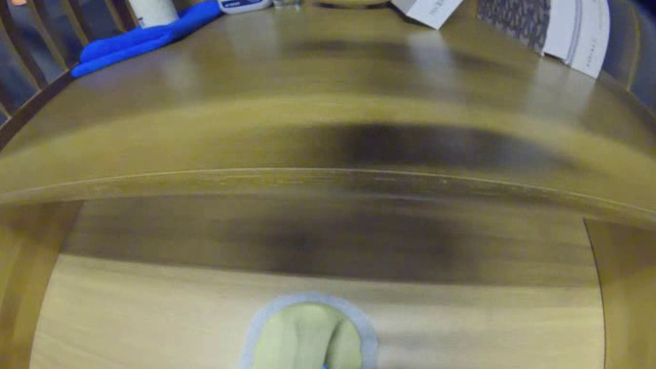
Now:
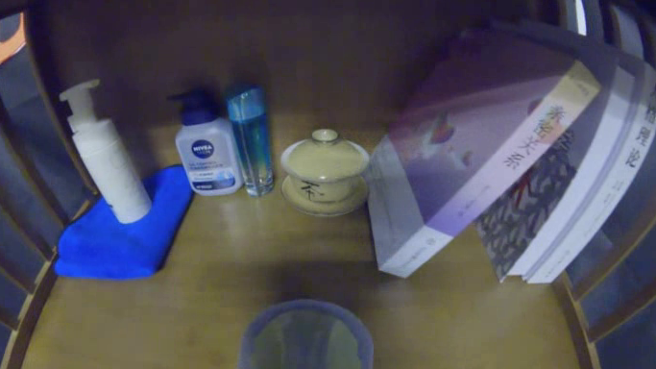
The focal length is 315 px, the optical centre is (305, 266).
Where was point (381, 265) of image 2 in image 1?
[407, 13]
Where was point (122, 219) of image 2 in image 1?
[147, 25]
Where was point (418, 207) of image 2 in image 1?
out of view
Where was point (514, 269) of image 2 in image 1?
[549, 46]
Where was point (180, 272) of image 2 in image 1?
[196, 42]
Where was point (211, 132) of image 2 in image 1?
out of view
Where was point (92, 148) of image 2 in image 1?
out of view
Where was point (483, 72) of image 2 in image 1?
out of view
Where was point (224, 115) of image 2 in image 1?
out of view
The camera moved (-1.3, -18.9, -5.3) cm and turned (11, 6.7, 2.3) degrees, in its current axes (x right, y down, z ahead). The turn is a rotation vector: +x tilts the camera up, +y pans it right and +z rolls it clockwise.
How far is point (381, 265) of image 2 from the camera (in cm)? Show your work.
Match in image 1: (407, 13)
Lens distortion: too large to triangulate
Estimated depth ≈ 25.3 cm
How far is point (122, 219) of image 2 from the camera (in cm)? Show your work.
Match in image 1: (147, 25)
Lens distortion: too large to triangulate
Estimated depth ≈ 29.2 cm
